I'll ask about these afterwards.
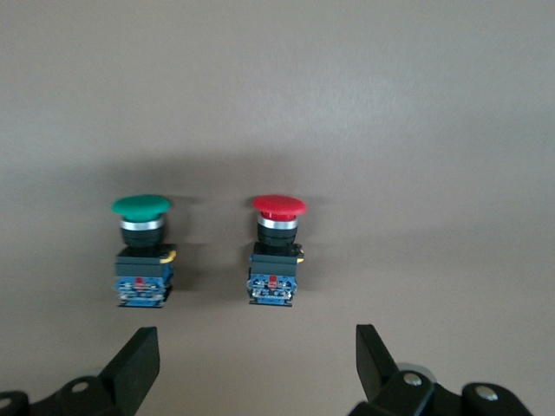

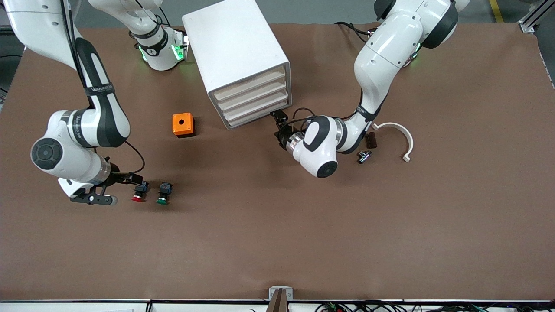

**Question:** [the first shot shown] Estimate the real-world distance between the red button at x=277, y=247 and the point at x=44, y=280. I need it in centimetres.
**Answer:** 19.5

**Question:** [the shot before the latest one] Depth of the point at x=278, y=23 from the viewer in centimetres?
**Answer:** 23.7

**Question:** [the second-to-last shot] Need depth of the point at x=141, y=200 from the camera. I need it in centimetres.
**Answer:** 24.8

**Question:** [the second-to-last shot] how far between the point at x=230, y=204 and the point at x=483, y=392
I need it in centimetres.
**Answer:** 20.3

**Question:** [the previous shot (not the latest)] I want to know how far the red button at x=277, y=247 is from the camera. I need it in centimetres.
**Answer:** 24.4

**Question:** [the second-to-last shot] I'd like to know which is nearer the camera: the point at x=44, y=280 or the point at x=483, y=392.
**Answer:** point at x=483, y=392

